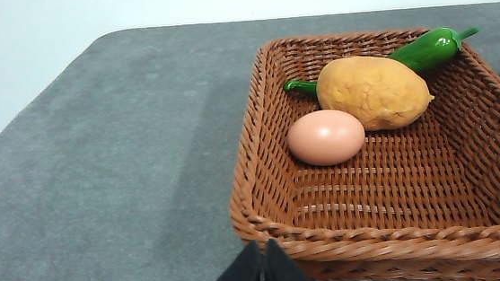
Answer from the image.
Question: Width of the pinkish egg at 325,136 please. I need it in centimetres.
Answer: about 5.9 centimetres

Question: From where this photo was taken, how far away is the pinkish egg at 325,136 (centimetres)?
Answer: about 30.2 centimetres

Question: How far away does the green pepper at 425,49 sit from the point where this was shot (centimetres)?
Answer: about 36.7 centimetres

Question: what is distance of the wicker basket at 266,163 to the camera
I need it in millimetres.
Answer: about 271 millimetres

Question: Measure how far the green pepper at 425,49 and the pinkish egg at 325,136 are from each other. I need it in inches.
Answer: about 5.6 inches

